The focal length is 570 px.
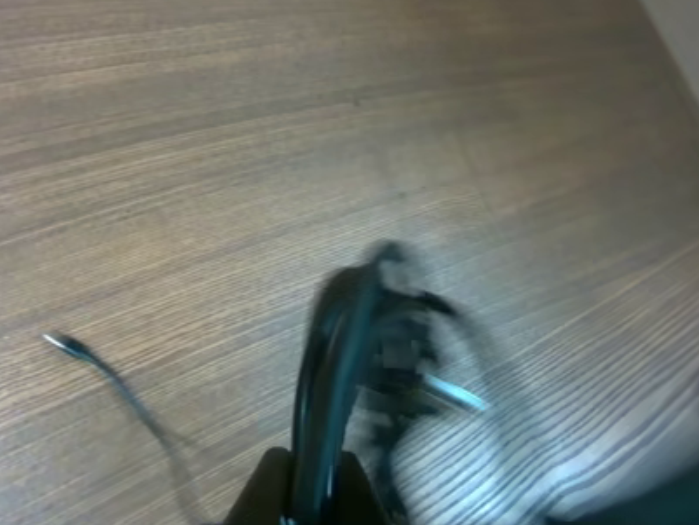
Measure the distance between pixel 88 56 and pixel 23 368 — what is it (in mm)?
233

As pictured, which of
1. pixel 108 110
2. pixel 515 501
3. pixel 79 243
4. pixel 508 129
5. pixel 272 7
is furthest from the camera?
pixel 508 129

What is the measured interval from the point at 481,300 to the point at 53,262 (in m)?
0.354

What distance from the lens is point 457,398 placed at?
1.550 ft

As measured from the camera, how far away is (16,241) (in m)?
0.347

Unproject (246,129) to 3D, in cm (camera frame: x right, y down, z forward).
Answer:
(-8.4, -10.7, 45.8)

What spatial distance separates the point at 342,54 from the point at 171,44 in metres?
0.162

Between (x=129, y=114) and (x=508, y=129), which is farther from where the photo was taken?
(x=508, y=129)

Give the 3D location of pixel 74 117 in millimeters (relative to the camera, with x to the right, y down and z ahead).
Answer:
(-196, -103, 392)

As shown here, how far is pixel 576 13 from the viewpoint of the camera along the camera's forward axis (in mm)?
754

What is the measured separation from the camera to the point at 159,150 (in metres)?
0.415

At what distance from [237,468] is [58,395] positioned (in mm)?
123

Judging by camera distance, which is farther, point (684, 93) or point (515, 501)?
point (684, 93)

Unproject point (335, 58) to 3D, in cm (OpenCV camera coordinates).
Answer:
(-1.4, -18.9, 53.0)

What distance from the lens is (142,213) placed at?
39.3 centimetres

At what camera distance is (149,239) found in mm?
389

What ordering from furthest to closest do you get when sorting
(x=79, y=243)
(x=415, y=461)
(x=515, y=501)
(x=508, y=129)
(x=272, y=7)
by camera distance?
(x=508, y=129)
(x=272, y=7)
(x=515, y=501)
(x=415, y=461)
(x=79, y=243)

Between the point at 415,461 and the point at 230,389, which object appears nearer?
the point at 230,389

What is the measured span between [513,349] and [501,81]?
301 millimetres

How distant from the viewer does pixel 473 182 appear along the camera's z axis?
563mm

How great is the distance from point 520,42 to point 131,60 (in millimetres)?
452

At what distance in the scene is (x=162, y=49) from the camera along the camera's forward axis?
444 millimetres

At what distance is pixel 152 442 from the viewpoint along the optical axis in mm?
349
